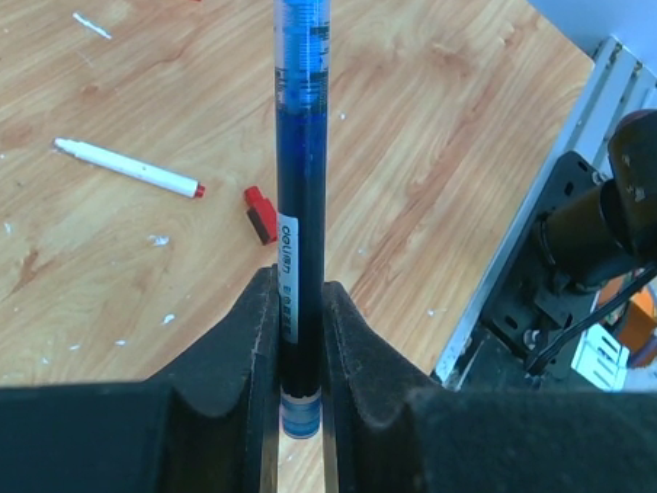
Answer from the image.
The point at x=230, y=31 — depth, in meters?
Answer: 0.379 m.
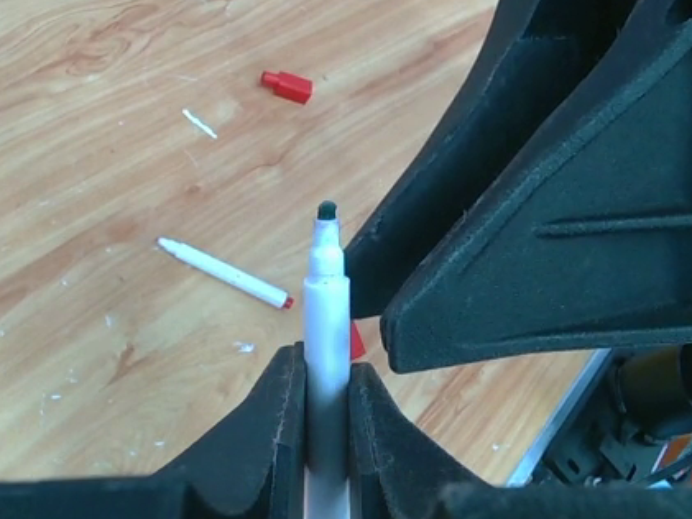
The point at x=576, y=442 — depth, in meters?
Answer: 0.423 m.
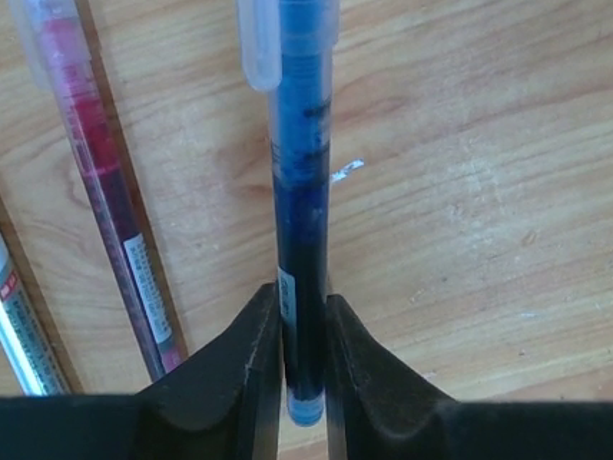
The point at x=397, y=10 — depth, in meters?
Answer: 0.130 m.
